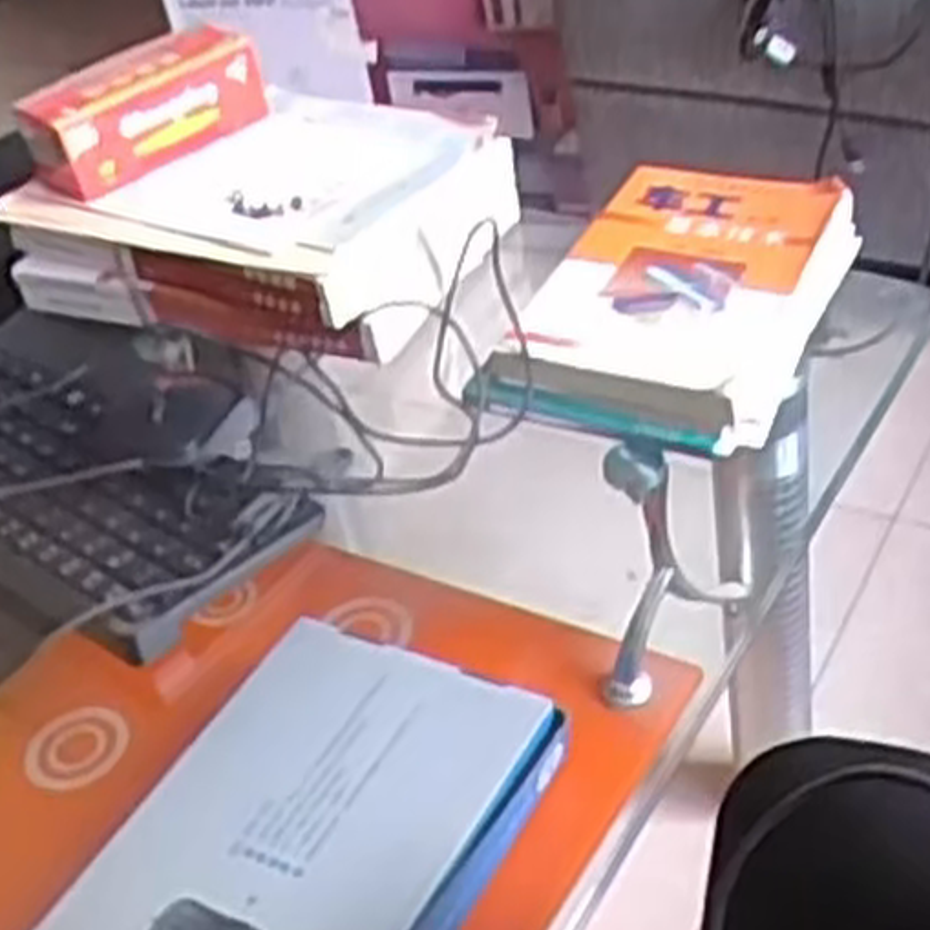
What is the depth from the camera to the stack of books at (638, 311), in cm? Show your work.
Opposite edges: (467, 393), (851, 192)
Physical size parallel to the image plane ≈ 26.1 cm
Apparent size = √((851 − 467)² + (393 − 192)²) = 433 px
Focal length ≈ 1440 px
Depth = focal length × physical size ÷ apparent size = 1440 × 26.1 ÷ 433 = 86.8 cm
